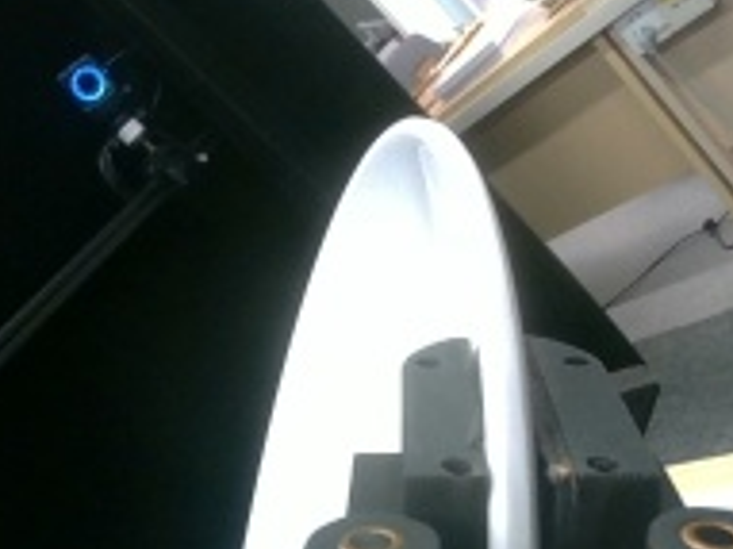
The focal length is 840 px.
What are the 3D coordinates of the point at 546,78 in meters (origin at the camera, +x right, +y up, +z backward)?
(0.373, 0.399, -1.732)

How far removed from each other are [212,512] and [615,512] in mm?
1415

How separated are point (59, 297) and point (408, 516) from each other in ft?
4.560

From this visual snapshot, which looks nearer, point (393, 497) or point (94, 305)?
point (393, 497)

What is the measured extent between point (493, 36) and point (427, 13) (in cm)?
369.1

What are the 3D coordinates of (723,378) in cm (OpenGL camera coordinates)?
(74.2, -21.5, -167.4)

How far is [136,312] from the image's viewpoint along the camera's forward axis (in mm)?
1455

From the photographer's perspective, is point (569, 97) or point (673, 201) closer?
point (569, 97)

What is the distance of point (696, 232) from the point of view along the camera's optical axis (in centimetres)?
222.6

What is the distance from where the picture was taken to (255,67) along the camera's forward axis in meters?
1.578

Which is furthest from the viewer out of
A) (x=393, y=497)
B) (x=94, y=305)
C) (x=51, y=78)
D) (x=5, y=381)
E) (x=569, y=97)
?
(x=569, y=97)

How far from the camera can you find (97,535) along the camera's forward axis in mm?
1293

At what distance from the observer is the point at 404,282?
0.602ft

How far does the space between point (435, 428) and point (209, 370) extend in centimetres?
144.3

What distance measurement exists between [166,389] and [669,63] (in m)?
1.106

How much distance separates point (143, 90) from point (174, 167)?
0.503 ft

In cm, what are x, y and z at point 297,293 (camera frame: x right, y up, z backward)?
(-13.1, -4.0, -163.3)

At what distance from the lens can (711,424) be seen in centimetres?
159.1

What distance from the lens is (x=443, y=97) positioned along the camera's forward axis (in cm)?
193.2

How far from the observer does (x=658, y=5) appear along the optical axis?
151.4 centimetres

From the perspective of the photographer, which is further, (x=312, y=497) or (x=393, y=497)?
(x=312, y=497)

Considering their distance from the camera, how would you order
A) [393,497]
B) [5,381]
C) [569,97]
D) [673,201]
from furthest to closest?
1. [673,201]
2. [569,97]
3. [5,381]
4. [393,497]

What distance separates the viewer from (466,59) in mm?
1928
